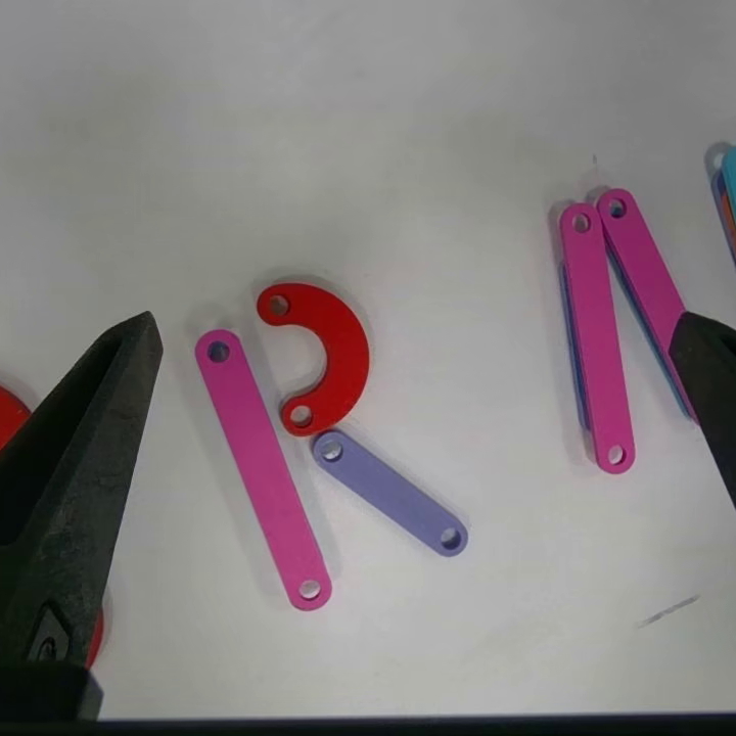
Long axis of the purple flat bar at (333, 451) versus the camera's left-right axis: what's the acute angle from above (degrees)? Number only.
38

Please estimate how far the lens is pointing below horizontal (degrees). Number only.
80

